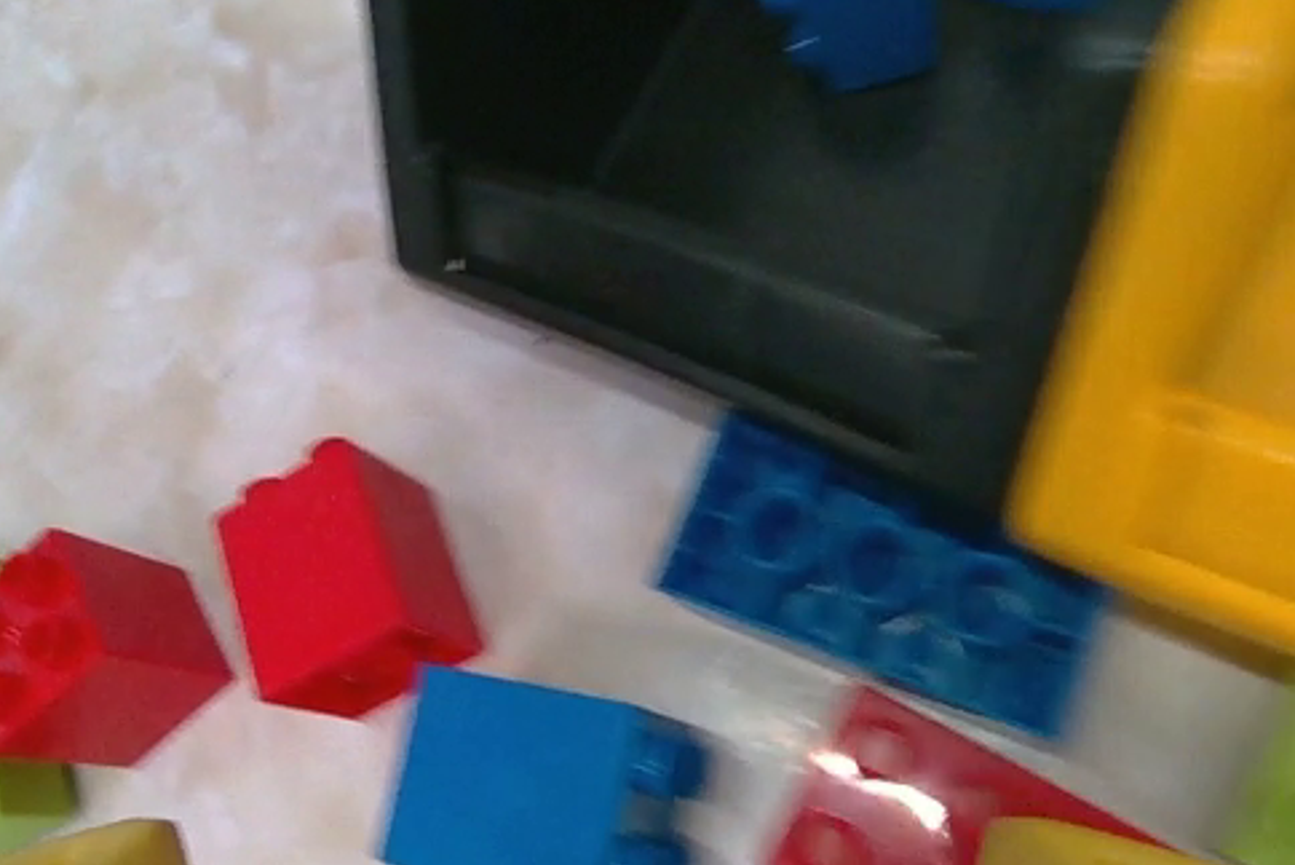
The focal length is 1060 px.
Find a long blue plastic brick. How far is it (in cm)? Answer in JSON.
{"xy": [795, 544], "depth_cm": 16.5}
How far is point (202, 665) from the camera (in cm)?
21.6
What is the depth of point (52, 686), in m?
0.194
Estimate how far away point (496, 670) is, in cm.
20.1
